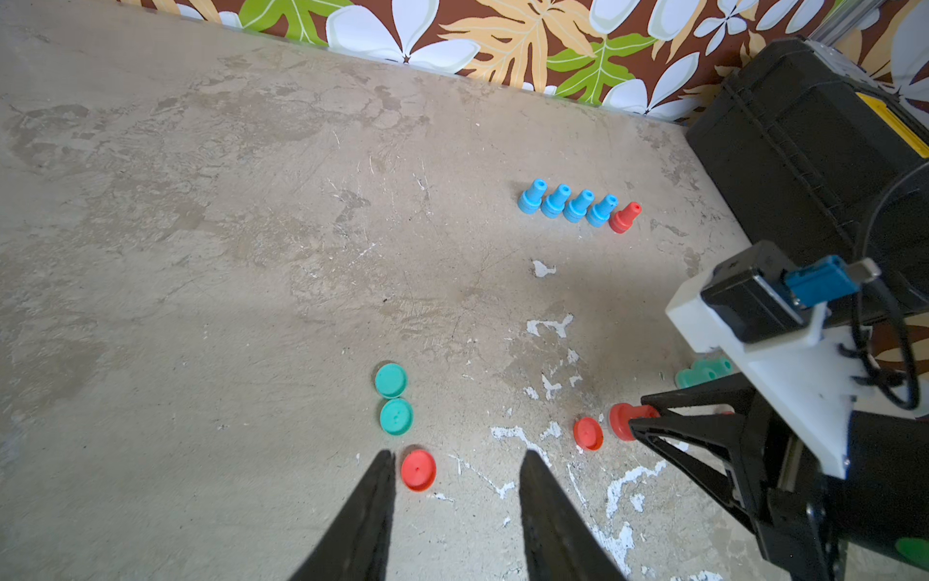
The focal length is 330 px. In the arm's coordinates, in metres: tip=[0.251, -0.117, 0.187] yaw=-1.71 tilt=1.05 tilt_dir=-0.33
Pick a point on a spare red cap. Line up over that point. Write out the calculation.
Spare red cap: pixel (417, 468)
Where the gripper would land: (389, 487)
Error right in the image ~ 0.021 m
Error up in the image ~ 0.011 m
Image right, in the arm's axes = (cos(yaw), sin(yaw)) = (cos(-1.71), sin(-1.71)) = (-0.139, -0.990)
Image up, in the arm's axes = (-sin(yaw), cos(yaw)) = (0.990, -0.139)
Move = error right * image right + error up * image up = 0.021 * (-0.139, -0.990) + 0.011 * (0.990, -0.139) = (0.008, -0.022) m
Target = tip + move = (0.251, -0.117) + (0.008, -0.022) = (0.259, -0.139) m
Length of the move = sqrt(0.008**2 + (-0.022)**2) = 0.023 m
Lined up to begin with (within 0.02 m)? 0.023 >= 0.02, so no
